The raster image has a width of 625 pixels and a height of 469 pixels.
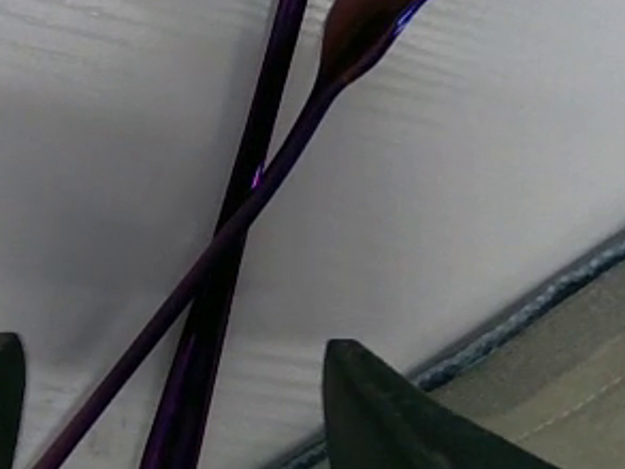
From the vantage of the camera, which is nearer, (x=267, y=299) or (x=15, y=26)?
(x=15, y=26)

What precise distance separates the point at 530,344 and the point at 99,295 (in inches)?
3.37

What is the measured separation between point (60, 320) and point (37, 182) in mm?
28

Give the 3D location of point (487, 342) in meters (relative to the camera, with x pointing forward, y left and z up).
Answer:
(0.170, -0.034, -0.021)

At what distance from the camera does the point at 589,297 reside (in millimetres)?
170

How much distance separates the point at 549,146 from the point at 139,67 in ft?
0.250

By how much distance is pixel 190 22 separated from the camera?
14.6 centimetres

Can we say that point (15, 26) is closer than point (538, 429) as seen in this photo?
Yes

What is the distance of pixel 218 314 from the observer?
0.161 meters

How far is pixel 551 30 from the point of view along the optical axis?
15.4cm

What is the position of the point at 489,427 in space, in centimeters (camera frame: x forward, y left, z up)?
(17.6, -3.6, -4.0)

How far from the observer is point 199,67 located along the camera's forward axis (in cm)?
14.8

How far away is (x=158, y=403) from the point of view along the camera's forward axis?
0.548 feet

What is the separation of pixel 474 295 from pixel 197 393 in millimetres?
58

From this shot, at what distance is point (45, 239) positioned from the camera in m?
0.154

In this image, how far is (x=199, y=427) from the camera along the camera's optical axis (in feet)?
0.552

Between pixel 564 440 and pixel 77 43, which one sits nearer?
pixel 77 43

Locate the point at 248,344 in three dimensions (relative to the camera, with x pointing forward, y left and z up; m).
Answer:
(0.165, 0.013, -0.022)

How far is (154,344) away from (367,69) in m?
0.066

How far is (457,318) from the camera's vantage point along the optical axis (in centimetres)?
16.8

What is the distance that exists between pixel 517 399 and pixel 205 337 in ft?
0.212
